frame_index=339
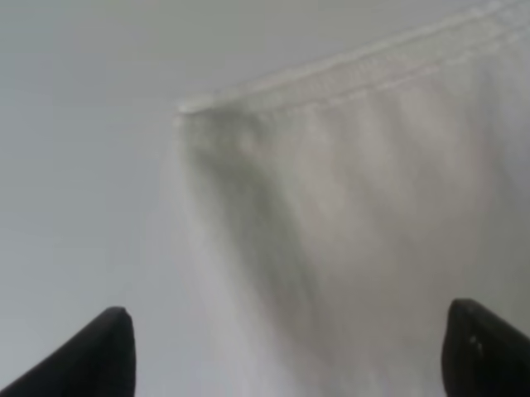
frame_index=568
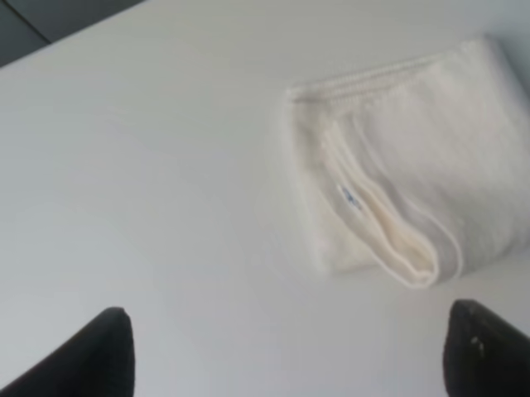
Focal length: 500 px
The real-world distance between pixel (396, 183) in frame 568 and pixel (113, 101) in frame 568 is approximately 10.6 inches.
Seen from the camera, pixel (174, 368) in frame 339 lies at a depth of 8.9 inches.
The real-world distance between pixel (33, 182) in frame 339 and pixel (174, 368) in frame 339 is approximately 4.6 inches.
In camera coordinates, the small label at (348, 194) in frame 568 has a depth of 16.5 inches.
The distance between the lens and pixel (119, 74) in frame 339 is 10.4 inches.
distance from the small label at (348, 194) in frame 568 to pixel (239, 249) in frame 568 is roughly 4.3 inches
